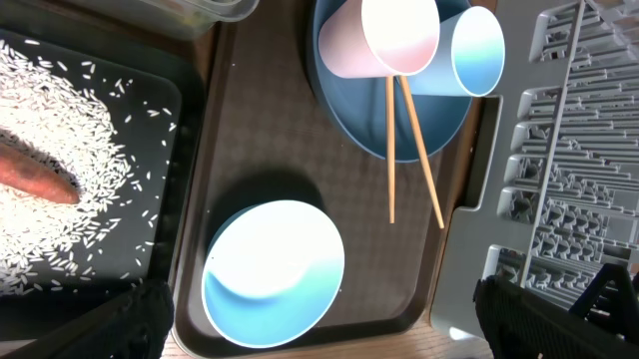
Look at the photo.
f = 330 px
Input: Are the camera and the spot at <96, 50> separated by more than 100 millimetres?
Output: yes
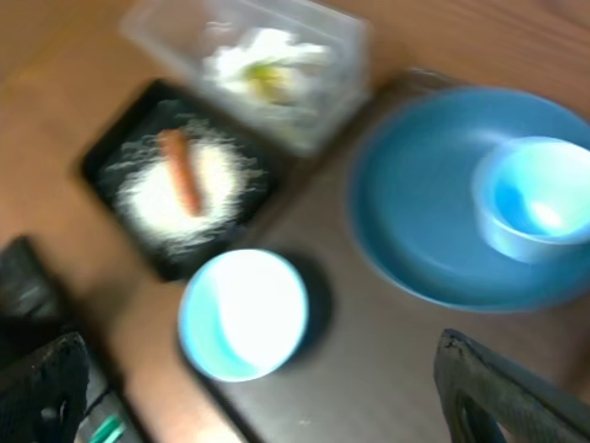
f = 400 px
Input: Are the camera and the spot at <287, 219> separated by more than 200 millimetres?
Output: yes
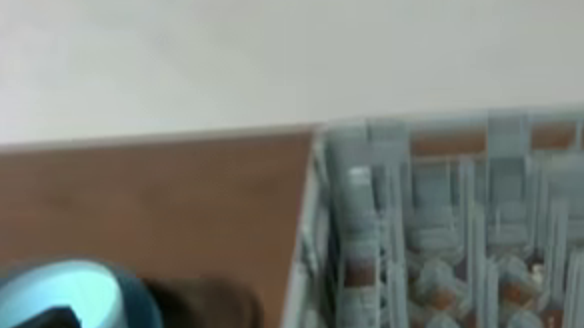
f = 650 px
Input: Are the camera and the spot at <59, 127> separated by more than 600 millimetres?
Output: yes
